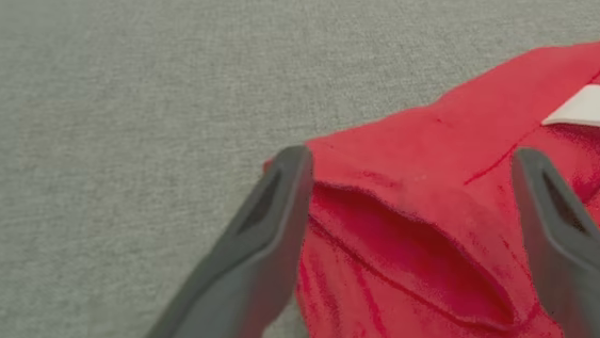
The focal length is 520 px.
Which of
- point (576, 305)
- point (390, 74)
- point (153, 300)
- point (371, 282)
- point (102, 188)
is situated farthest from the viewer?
point (390, 74)

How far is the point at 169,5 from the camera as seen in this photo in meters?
0.264

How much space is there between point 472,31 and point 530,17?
34mm

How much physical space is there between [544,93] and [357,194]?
0.069m

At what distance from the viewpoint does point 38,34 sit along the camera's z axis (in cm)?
25.0

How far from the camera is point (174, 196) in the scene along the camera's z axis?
0.552ft

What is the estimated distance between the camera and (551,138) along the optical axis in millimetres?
136

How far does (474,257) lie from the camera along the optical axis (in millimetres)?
108

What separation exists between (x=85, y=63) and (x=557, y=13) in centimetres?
21.0

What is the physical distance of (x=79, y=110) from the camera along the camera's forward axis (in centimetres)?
20.3

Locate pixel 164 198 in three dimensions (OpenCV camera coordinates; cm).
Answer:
(-3.8, 0.9, 16.8)

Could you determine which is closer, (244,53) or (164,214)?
(164,214)

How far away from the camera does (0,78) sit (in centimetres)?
22.3

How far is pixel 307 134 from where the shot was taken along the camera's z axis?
18.2 cm

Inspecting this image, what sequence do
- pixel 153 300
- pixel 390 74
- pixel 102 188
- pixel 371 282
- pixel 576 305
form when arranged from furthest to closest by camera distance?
pixel 390 74, pixel 102 188, pixel 153 300, pixel 371 282, pixel 576 305

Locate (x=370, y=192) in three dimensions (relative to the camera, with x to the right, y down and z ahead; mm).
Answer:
(17, 6, 124)

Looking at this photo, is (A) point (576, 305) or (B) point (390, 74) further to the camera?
(B) point (390, 74)

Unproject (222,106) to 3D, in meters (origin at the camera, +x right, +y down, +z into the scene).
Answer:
(-0.027, -0.023, 0.197)

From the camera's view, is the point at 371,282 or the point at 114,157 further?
the point at 114,157

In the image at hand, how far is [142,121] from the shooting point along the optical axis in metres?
0.195

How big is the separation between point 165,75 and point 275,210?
0.140m

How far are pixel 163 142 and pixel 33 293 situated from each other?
2.27 inches

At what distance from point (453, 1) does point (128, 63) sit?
0.151 meters
